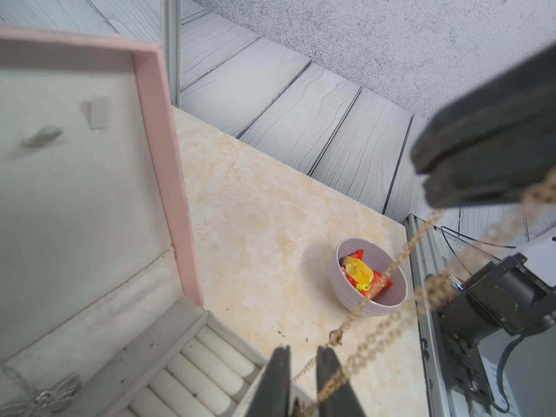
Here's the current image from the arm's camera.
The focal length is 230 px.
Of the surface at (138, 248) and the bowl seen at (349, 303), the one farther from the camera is the bowl seen at (349, 303).
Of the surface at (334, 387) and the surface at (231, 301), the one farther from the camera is the surface at (231, 301).
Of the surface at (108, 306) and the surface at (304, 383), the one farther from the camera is the surface at (304, 383).
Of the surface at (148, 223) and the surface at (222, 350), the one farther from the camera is the surface at (222, 350).
